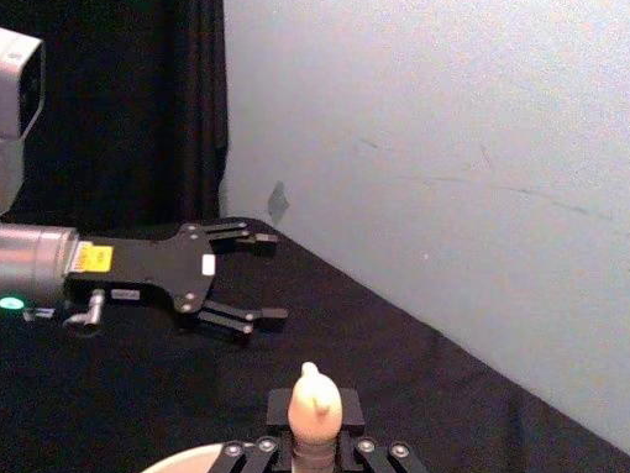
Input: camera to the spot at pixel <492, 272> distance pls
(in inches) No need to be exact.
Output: Approximately 19 inches.
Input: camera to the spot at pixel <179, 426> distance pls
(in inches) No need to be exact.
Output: Approximately 15 inches.
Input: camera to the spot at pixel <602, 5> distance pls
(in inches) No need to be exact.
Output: Approximately 15 inches.
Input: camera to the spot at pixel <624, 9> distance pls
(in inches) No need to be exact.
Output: Approximately 14 inches.
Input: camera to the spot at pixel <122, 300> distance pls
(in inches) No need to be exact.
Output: Approximately 13 inches.
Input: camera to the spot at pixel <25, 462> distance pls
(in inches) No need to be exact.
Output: Approximately 13 inches.
